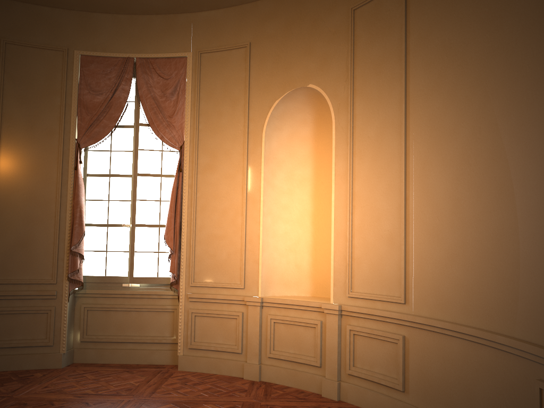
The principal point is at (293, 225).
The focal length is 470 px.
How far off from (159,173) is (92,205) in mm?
937

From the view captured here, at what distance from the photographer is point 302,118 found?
539 cm

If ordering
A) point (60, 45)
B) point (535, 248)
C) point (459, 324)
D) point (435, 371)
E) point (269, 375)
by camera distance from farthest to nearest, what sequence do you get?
1. point (60, 45)
2. point (269, 375)
3. point (435, 371)
4. point (459, 324)
5. point (535, 248)

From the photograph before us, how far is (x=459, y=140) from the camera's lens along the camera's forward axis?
11.1ft

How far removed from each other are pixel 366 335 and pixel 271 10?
3700 mm

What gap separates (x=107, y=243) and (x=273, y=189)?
7.27 feet

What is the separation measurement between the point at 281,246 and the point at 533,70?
3.27 metres

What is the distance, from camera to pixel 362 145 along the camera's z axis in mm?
4418

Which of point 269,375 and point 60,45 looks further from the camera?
point 60,45

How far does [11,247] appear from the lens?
5.37m

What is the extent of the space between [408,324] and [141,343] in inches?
135

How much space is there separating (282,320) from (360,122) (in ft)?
7.11

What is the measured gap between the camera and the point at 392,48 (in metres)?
4.17

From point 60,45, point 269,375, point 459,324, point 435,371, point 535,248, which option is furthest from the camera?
point 60,45

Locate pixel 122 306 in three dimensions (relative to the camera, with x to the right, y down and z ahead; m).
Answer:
(-2.08, 0.99, 5.74)

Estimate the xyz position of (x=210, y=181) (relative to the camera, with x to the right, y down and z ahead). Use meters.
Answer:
(-0.97, -0.51, 5.50)

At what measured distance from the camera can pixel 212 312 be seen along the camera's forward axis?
536 centimetres

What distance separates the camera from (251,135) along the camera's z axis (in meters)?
5.34

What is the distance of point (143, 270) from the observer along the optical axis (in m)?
5.71

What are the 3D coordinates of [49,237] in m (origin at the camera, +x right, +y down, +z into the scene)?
(-2.85, 0.13, 5.50)

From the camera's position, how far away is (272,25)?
530 cm

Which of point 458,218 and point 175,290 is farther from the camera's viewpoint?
point 175,290

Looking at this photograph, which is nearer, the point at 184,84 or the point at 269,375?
the point at 269,375
